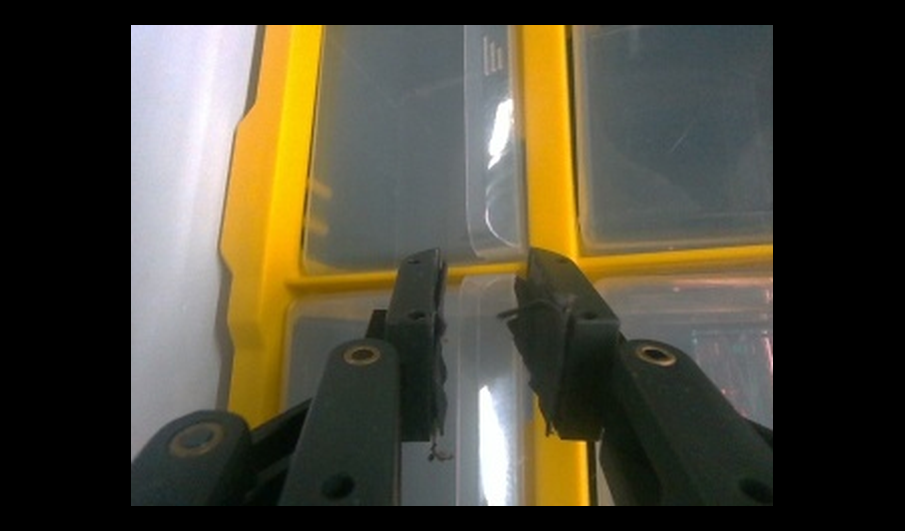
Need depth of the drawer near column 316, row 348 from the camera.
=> ~12.7cm
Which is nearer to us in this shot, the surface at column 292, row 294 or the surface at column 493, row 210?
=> the surface at column 493, row 210
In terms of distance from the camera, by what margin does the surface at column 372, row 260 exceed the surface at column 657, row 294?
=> ~3.5cm
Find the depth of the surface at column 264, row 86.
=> ~15.7cm
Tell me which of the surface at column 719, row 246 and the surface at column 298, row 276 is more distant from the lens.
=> the surface at column 298, row 276
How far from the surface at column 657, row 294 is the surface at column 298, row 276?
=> ~10.9cm
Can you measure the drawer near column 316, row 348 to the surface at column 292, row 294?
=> ~2.7cm
